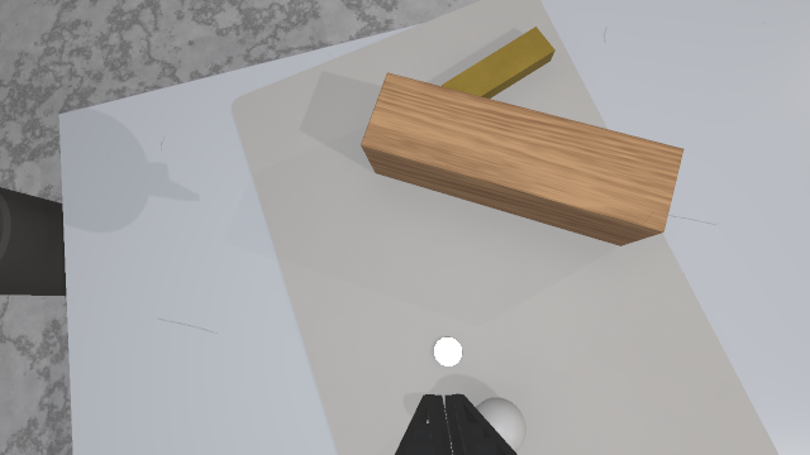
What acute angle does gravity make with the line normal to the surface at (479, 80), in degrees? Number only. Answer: 0
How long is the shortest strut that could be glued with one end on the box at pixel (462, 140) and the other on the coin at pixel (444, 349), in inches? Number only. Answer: 3.9
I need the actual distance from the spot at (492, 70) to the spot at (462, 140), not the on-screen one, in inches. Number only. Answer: 3.6
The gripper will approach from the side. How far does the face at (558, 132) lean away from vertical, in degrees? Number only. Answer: 90
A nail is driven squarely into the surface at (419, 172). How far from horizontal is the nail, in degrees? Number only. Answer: 0
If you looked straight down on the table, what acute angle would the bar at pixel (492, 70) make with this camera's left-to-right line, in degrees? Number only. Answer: 32
